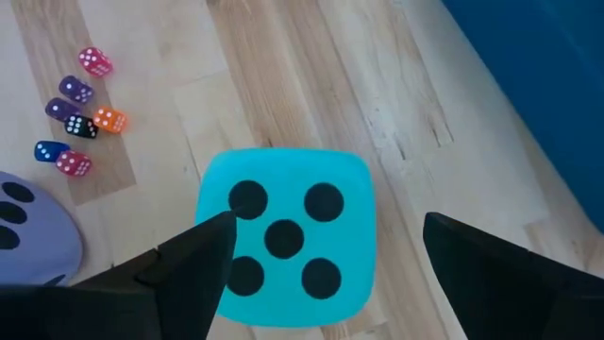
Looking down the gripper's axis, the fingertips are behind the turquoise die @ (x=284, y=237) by 0.016 meters.
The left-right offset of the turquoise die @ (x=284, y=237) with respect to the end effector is 0.018 meters to the left.
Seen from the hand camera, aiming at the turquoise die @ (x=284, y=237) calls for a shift down.
